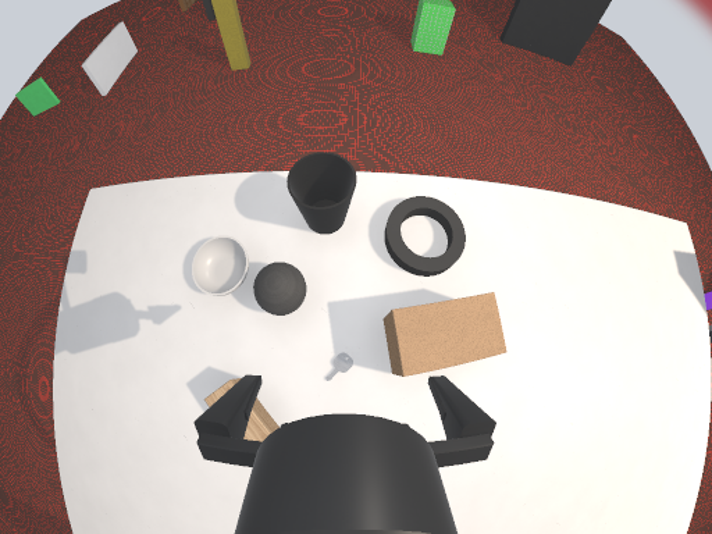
**Question:** Tell me how far it is between the box at 444,334 and the bowl at 220,266. A rough figure will do.
**Answer:** 31 centimeters

**Question:** How much greater is the camera distance to the surface at 576,249 than to the ball at 280,288? A rough figure will do.
**Answer:** 11 centimeters

**Question:** i need the depth for the box at 444,334
A rough figure will do.
**Answer:** 31 centimeters

**Question:** Tell me how far it is between the surface at 234,6 and the ball at 280,288. A rough figure will do.
**Answer:** 159 centimeters

**Question:** Camera-to-cup at 323,189 range? A rough figure will do.
**Answer:** 42 centimeters

**Question:** How far is the bowl at 220,266 from me, looking through this camera? A rough figure will do.
**Answer:** 40 centimeters

**Question:** which of the surface at 413,66 and the surface at 662,338 does the camera see from farther away
**Answer:** the surface at 413,66

